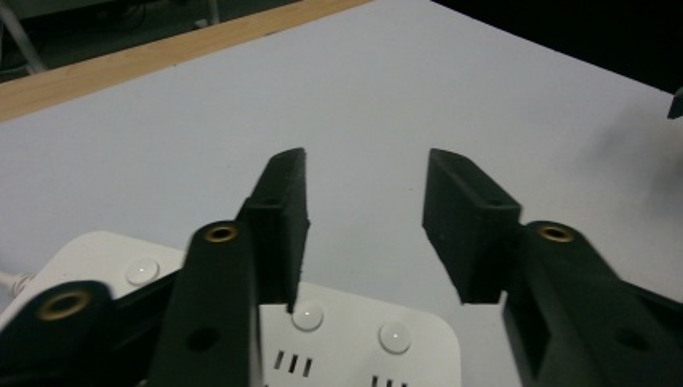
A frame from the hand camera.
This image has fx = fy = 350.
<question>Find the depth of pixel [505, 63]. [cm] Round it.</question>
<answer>43 centimetres</answer>
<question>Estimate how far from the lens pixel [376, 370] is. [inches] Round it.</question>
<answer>6 inches</answer>
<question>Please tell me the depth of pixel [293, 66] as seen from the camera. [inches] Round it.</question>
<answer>15 inches</answer>
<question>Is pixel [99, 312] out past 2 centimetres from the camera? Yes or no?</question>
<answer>yes</answer>
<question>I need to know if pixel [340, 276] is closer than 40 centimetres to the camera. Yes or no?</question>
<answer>yes</answer>
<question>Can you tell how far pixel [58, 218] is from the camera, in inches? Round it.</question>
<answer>9 inches</answer>
